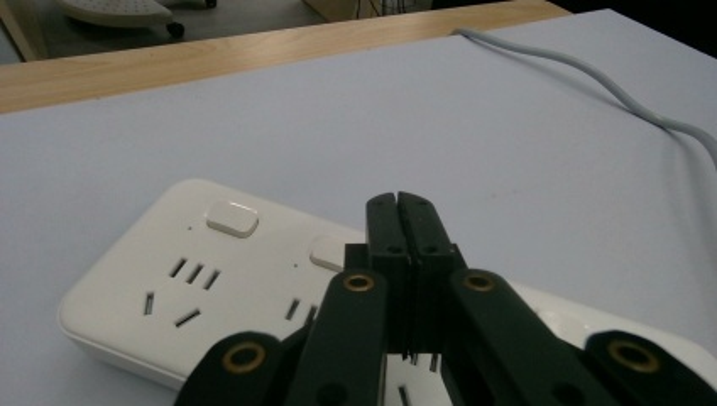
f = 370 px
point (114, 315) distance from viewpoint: 11.1 cm.
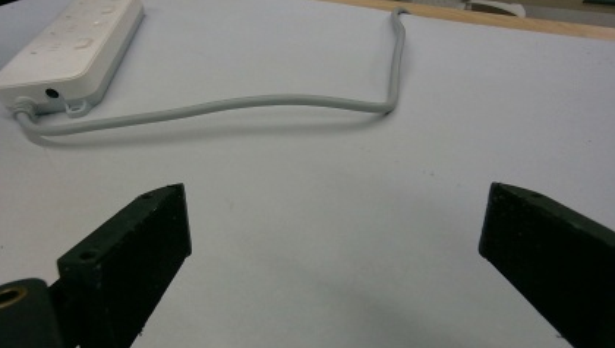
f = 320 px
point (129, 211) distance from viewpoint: 7.5 cm.
